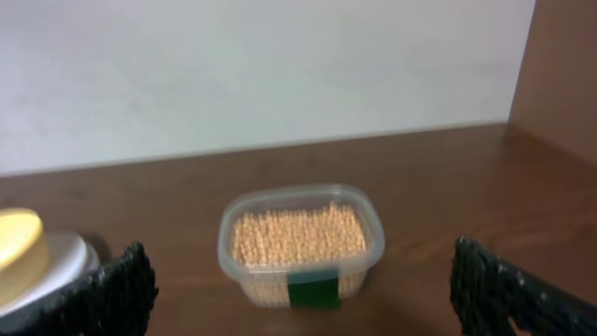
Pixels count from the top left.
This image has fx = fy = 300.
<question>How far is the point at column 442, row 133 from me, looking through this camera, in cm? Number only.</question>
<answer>63</answer>
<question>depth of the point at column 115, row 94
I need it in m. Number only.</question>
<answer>0.56</answer>
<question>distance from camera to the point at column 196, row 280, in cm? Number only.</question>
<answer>35</answer>
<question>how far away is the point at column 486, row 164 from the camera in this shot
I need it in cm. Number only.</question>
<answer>51</answer>
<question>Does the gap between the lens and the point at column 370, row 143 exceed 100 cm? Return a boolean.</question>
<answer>false</answer>
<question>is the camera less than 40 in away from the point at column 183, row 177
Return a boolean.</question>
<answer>true</answer>
